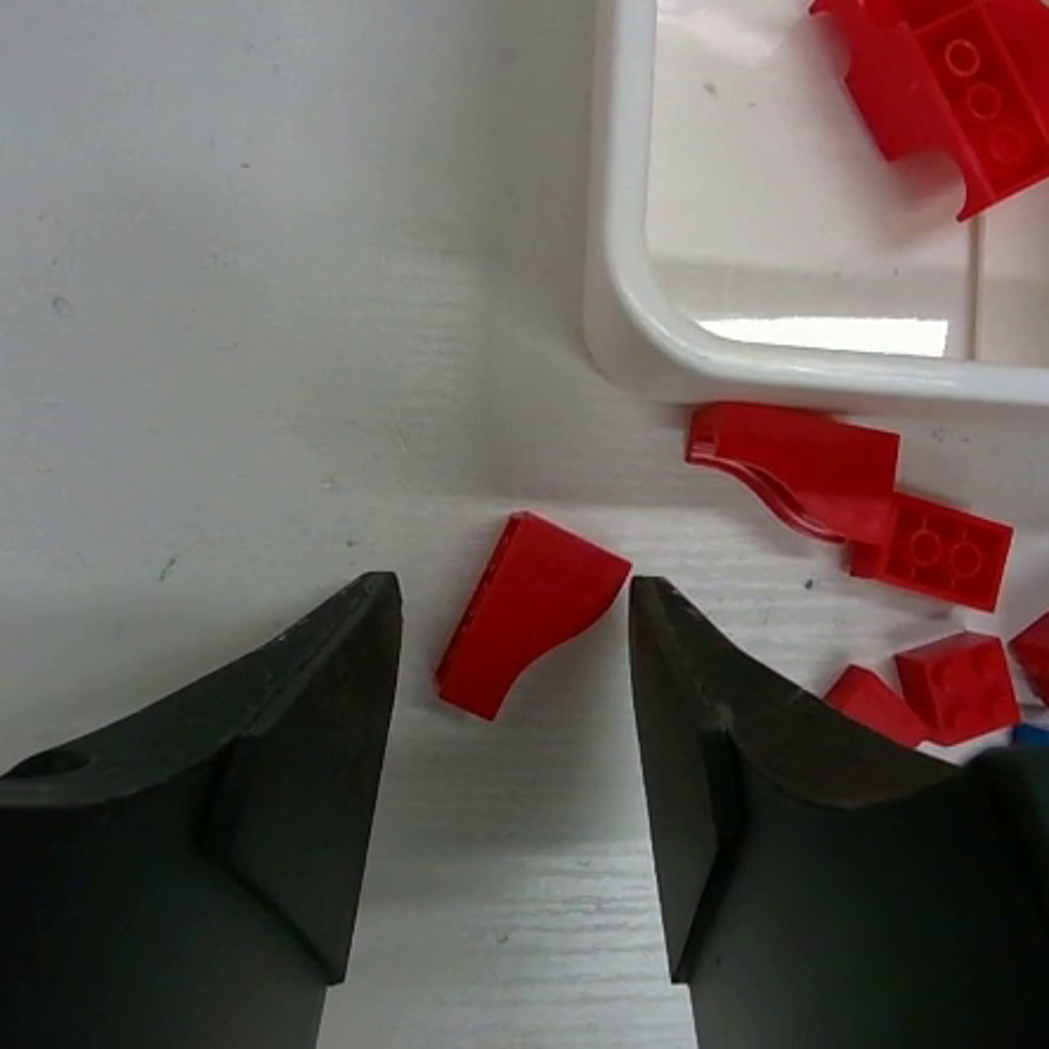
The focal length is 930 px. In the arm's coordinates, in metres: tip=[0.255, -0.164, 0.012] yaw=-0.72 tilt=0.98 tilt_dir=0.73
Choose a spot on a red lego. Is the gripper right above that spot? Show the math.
Red lego: pixel (549, 582)
Going straight down, the gripper lands at: (527, 595)
Offset right in the image ≈ 0.002 m
Offset up in the image ≈ 0.002 m
Image right, in the arm's axes = (cos(yaw), sin(yaw)) = (cos(-0.72), sin(-0.72)) = (0.752, -0.659)
Image up, in the arm's axes = (-sin(yaw), cos(yaw)) = (0.659, 0.752)
Move = offset right · image right + offset up · image up = 0.002 · (0.752, -0.659) + 0.002 · (0.659, 0.752) = (0.003, 0.000) m
Goal = tip + move = (0.255, -0.164) + (0.003, 0.000) = (0.258, -0.164) m
Length of the move = √(0.003² + 0.000²) = 0.003 m
Lined up (within 0.02 m)? 0.003 < 0.02, so yes
